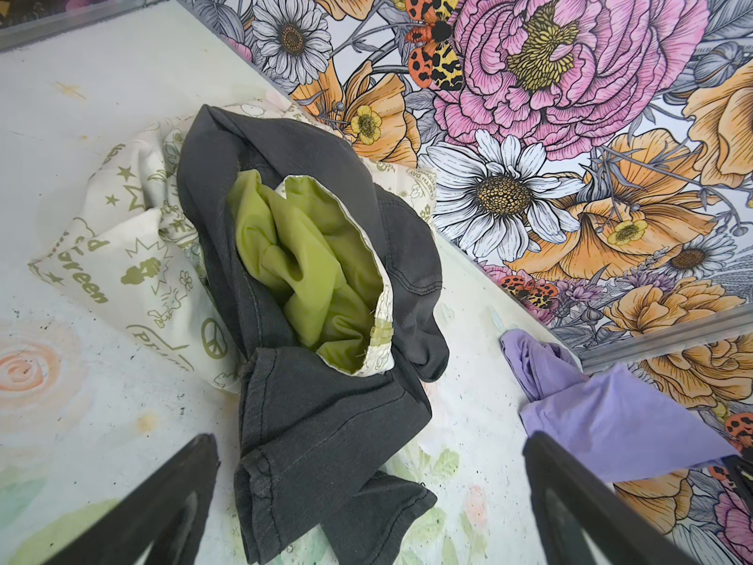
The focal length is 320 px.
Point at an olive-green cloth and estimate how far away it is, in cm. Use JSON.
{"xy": [304, 252], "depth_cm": 23.5}
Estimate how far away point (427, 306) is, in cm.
39.6
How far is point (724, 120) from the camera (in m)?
0.473
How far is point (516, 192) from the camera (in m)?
0.607
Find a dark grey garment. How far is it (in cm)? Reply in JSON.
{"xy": [325, 424], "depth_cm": 25.9}
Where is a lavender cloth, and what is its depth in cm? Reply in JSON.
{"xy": [633, 436], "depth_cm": 49.9}
